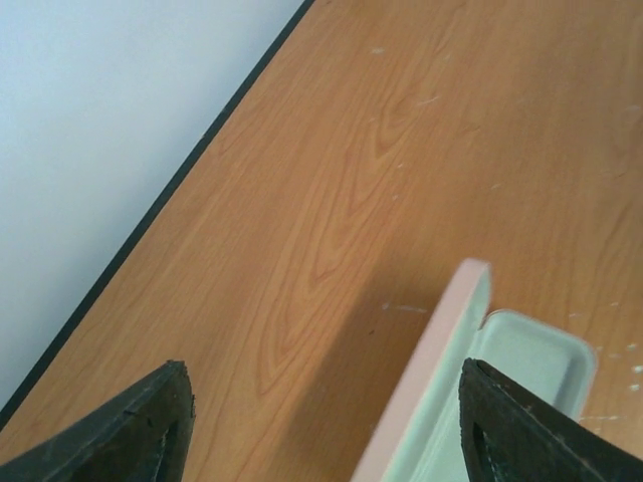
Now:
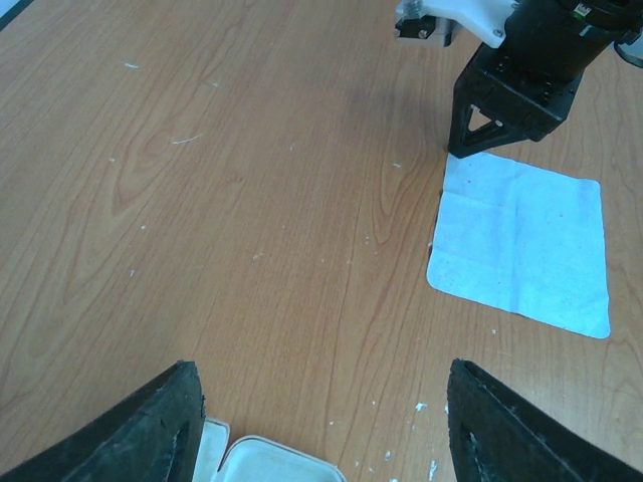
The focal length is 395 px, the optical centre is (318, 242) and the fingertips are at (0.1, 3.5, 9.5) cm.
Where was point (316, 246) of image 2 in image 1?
[550, 178]
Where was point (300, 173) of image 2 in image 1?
[531, 120]
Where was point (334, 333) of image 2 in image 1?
[571, 247]
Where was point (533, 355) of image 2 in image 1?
out of view
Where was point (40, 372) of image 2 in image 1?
[339, 258]
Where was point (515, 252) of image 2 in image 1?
out of view
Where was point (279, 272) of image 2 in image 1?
[516, 199]
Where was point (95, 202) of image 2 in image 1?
[363, 149]
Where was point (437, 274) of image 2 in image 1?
out of view
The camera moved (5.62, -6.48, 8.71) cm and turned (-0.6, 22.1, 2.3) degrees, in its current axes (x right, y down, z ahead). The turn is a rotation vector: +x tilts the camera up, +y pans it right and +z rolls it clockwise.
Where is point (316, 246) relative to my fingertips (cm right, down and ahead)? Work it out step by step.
Same point in image 1: (550, 178)
Lens distortion: small
With the camera's turn undone = (550, 178) rotated by (0.6, -22.1, -2.3) degrees = (374, 177)
Parallax in y = 177 - 246 = -69 px
Pixels from centre = 177 - 242 = -65 px
Depth = (focal length * move down - pixels from centre * move ahead) / parallax = (395 * (-6.48) - (-65) * 8.71) / (-69) = (-2559.6 - (-566.15)) / (-69) = -1993.45 / (-69) = 28.9 cm
Right of the camera = (x - centre x) * depth / focal length = (316 - 318) * 28.9 / 395 = -0.1 cm
Down from the camera = (y - centre y) * depth / focal length = (246 - 242) * 28.9 / 395 = 0.3 cm
From the fingertips = (right, down, depth) - fingertips = (-0.1, 0.3, 28.9) - (0.1, 3.5, 9.5) = (-0.2, -3.2, 19.4) cm
Between the fingers? no
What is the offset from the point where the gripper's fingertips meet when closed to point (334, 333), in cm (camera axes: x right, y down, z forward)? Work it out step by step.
Same point in image 1: (571, 247)
Lens distortion: small
With the camera's turn undone = (571, 247) rotated by (0.6, -22.1, -2.3) degrees = (391, 236)
Parallax in y = 236 - 333 = -97 px
Pixels from centre = 236 - 242 = -6 px
Depth = (focal length * move down - pixels from centre * move ahead) / parallax = (395 * (-6.48) - (-6) * 8.71) / (-97) = (-2559.6 - (-52.26)) / (-97) = -2507.34 / (-97) = 25.8 cm
Right of the camera = (x - centre x) * depth / focal length = (334 - 318) * 25.8 / 395 = 1.0 cm
Down from the camera = (y - centre y) * depth / focal length = (333 - 242) * 25.8 / 395 = 5.9 cm
From the fingertips = (right, down, depth) - fingertips = (1.0, 5.9, 25.8) - (0.1, 3.5, 9.5) = (0.9, 2.4, 16.3) cm
Between the fingers? no
